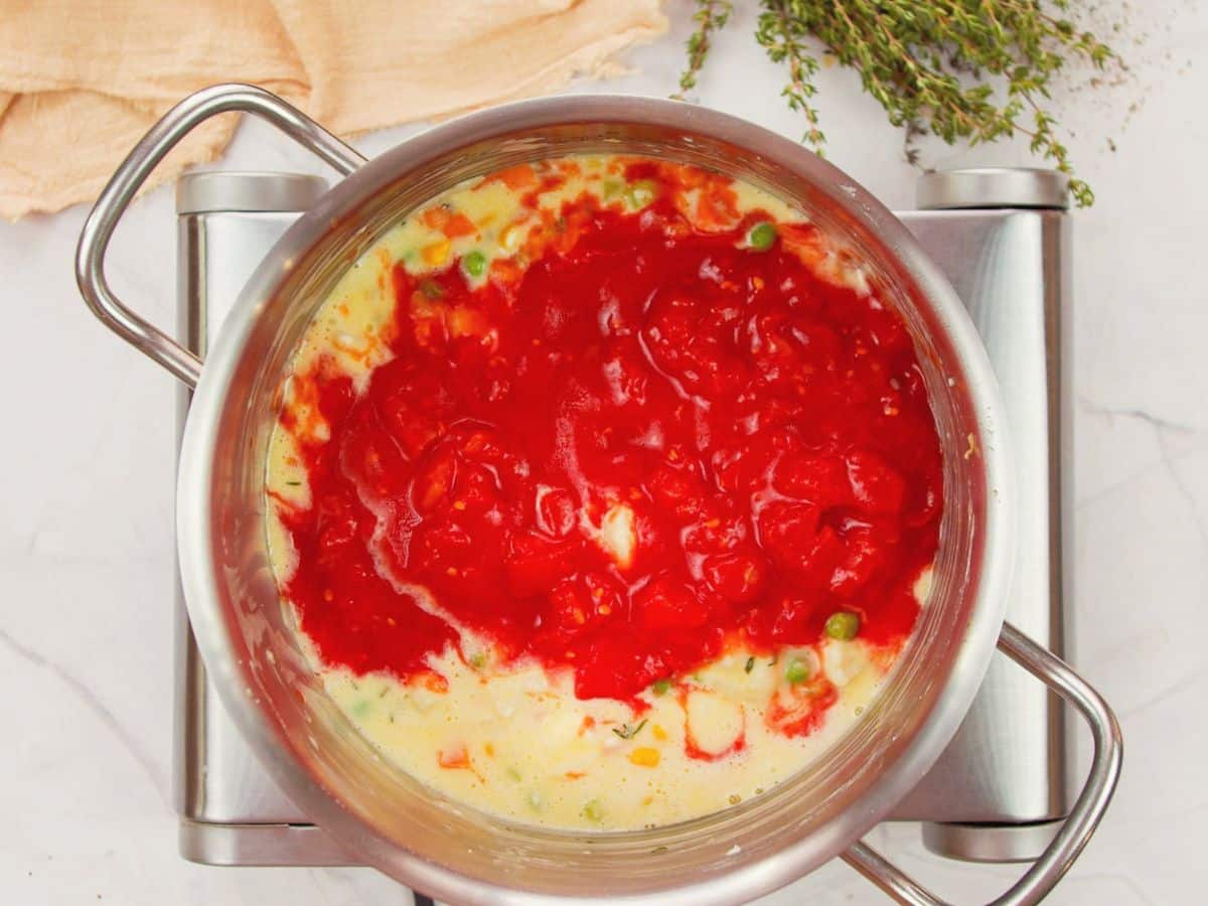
Work out whether the spot at x=645, y=659 or the spot at x=64, y=360 is the more distant one. Answer in a sentence.
Answer: It would be the spot at x=64, y=360.
Find the depth of the metal burner stand. (in cm) Tell me briefly.
Answer: 59.1 centimeters, roughly.
is the pot handle at pixel x=139, y=175 closer than 40 centimeters to the camera
(Y/N)
Answer: N
Find the depth of the spot at x=569, y=208. (in cm) Tell me briefly.
Answer: Depth: 57.7 centimeters.
What's the z-distance of the spot at x=637, y=440 from the camera? (in cm) Tell me briefly.
Answer: Depth: 58.0 centimeters.
The spot at x=569, y=208 to the pot handle at pixel x=139, y=175, how far? (in cm) Tell me briefly.
Answer: Roughly 12.5 centimeters.
How far apart are the metal burner stand at pixel x=1032, y=374 and the spot at x=645, y=659 in real space, point to point? (in cm) Answer in a sentence.
Answer: It's about 14.6 centimeters.
